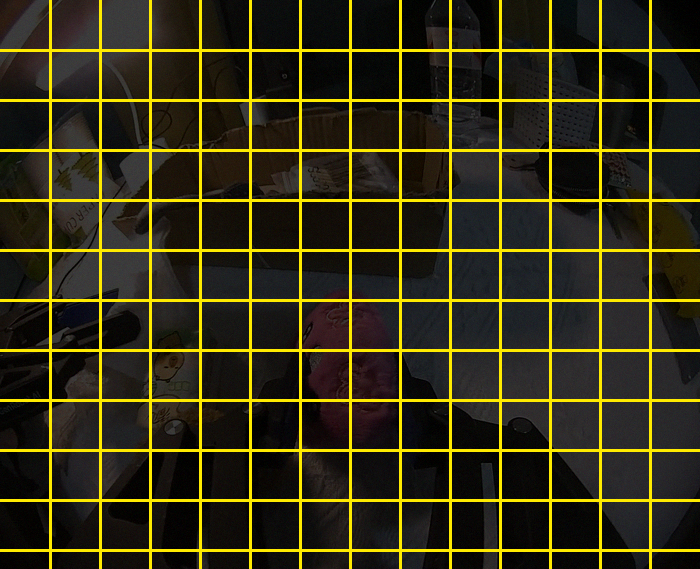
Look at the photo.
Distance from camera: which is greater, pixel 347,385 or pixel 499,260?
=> Pixel 499,260 is deeper.
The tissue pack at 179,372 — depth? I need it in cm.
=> 11.5 cm or so.
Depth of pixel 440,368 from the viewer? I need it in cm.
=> The camera is 12.6 cm from pixel 440,368.
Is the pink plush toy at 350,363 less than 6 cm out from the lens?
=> No
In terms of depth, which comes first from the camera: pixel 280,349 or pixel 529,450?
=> pixel 529,450
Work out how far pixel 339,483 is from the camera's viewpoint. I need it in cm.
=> Roughly 9.9 cm from the viewpoint.
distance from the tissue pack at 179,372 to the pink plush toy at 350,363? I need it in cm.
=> It comes to 9.0 cm.
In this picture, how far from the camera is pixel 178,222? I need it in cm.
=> Its depth is about 14.8 cm.
